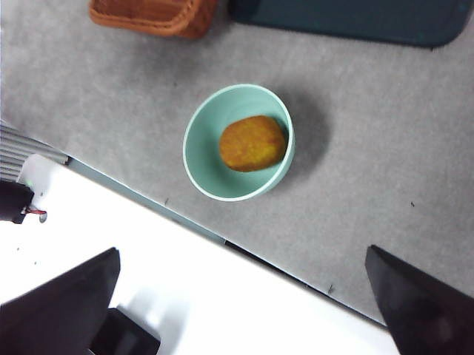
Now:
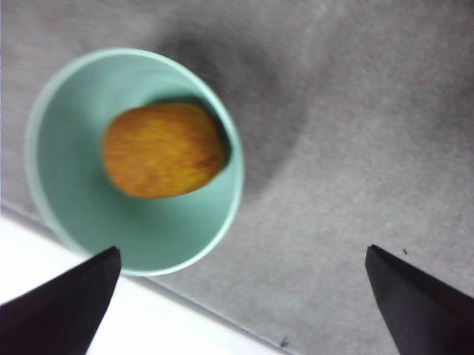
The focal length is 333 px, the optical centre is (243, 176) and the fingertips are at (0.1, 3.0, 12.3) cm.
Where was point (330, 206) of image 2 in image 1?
[356, 178]
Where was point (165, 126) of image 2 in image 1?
[254, 121]
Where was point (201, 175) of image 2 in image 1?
[271, 147]
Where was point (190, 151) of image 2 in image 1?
[266, 133]
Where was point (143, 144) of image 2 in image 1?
[242, 131]
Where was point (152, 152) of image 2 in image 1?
[246, 134]
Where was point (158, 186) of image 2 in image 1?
[247, 155]
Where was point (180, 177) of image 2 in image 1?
[259, 147]
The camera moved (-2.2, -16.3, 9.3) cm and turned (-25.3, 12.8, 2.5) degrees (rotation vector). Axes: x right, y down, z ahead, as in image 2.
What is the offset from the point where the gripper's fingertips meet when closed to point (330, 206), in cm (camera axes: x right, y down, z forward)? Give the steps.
In image 1: (356, 178)
Lens distortion: small
With the camera's turn undone = (356, 178) rotated by (25.3, -12.8, -2.5) degrees = (280, 21)
Disparity in y = 21 - 206 = -185 px
Pixels from centre = 21 - 176 = -155 px
Depth = (focal length * move down - pixels from centre * move ahead) / disparity = (333 * (-16.3) - (-155) * 9.3) / (-185) = (-5427.9 - (-1441.5)) / (-185) = -3986.4 / (-185) = 21.5 cm
Right of the camera = (x - centre x) * depth / focal length = (330 - 243) * 21.5 / 333 = 5.6 cm
Down from the camera = (y - centre y) * depth / focal length = (206 - 176) * 21.5 / 333 = 1.9 cm
From the fingertips = (right, down, depth) - fingertips = (5.6, 1.9, 21.5) - (0.1, 3.0, 12.3) = (5.5, -1.1, 9.2) cm
Between the fingers? no
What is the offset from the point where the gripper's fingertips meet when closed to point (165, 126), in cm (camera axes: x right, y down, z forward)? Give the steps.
In image 1: (254, 121)
Lens distortion: small
With the camera's turn undone = (254, 121) rotated by (25.3, -12.8, -2.5) degrees = (165, -57)
Disparity in y = -57 - 126 = -183 px
Pixels from centre = -57 - 176 = -233 px
Depth = (focal length * move down - pixels from centre * move ahead) / disparity = (333 * (-16.3) - (-233) * 9.3) / (-183) = (-5427.9 - (-2166.9)) / (-183) = -3261 / (-183) = 17.8 cm
Right of the camera = (x - centre x) * depth / focal length = (165 - 243) * 17.8 / 333 = -4.2 cm
Down from the camera = (y - centre y) * depth / focal length = (126 - 176) * 17.8 / 333 = -2.7 cm
From the fingertips = (right, down, depth) - fingertips = (-4.2, -2.7, 17.8) - (0.1, 3.0, 12.3) = (-4.3, -5.7, 5.5) cm
Between the fingers? no
